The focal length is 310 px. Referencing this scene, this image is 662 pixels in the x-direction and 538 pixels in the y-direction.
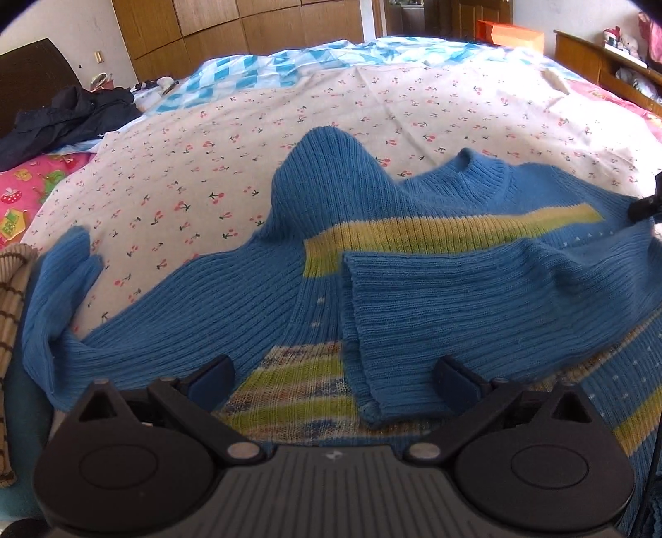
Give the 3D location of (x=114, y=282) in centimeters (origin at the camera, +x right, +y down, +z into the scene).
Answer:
(-19.1, -0.5, 22.1)

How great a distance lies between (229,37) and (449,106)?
6.805ft

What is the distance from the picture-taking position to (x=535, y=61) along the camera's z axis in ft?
2.087

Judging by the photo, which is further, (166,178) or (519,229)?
(166,178)

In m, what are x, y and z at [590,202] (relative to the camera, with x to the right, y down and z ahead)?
(0.238, -0.079, 0.203)

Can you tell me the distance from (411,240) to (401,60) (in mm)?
724

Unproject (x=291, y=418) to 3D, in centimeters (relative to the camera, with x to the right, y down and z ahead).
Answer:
(-2.0, 6.1, 13.6)

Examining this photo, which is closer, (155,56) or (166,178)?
(166,178)

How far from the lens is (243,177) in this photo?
0.939 feet

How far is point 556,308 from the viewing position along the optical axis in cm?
14.2

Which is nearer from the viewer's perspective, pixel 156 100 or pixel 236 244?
pixel 236 244

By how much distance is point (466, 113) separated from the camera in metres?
0.347

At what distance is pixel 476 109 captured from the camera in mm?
356

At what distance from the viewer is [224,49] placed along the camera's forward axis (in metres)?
1.578

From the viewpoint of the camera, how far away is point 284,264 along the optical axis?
0.631ft

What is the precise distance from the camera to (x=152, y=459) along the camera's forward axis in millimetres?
50

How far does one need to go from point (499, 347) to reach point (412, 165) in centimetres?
18.7

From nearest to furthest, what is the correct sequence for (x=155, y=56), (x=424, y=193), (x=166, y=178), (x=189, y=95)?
(x=424, y=193) → (x=166, y=178) → (x=189, y=95) → (x=155, y=56)

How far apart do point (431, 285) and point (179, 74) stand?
242.3 centimetres

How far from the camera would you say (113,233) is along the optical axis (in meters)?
0.265

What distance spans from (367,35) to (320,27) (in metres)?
0.405

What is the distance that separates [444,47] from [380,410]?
951 mm

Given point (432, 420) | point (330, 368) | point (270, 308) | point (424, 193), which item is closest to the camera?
point (432, 420)
